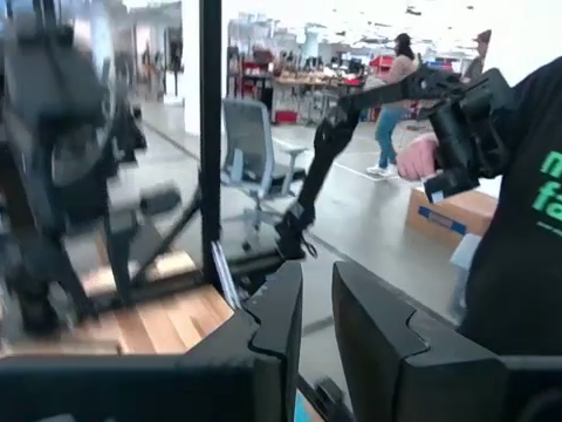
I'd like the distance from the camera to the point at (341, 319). 3.7 inches.
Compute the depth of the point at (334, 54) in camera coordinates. 199.9 inches.
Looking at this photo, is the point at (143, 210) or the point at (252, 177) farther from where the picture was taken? The point at (252, 177).
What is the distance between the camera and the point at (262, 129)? 100.4 inches.
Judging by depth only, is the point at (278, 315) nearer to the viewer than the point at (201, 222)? Yes.
